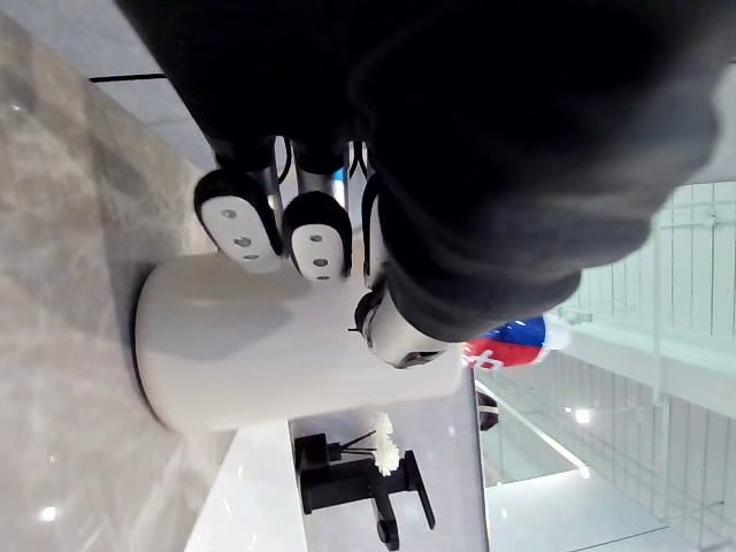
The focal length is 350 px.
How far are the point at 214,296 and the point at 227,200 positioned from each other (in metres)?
0.06

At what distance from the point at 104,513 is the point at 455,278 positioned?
119mm

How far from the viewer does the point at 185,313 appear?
133 millimetres

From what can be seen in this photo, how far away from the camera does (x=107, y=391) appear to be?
0.10m

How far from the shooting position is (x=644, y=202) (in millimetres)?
49

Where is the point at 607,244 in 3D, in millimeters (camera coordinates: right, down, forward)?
(36, -7, 55)

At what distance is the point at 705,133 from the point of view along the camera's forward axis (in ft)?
0.15

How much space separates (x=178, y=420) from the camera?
13.9cm

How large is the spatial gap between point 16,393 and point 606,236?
117 mm

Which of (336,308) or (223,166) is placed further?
(336,308)

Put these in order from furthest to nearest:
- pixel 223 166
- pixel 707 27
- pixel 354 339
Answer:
pixel 354 339 → pixel 223 166 → pixel 707 27

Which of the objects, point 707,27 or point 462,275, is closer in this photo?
point 707,27

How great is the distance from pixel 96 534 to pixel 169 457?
0.05 meters

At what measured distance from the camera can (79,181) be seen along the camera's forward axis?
0.09 metres

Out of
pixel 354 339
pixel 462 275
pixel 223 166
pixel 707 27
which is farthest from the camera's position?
pixel 354 339

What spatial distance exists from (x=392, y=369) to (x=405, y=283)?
3.12 inches

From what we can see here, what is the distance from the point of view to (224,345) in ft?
0.45

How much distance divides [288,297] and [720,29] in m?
0.14

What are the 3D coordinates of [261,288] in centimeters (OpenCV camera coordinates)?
(-4.9, 0.0, 14.5)

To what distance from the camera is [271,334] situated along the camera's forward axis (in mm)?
141

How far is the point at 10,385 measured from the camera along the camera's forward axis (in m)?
0.07

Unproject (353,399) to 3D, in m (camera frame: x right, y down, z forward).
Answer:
(-0.011, 0.047, 0.146)

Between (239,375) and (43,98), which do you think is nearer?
(43,98)
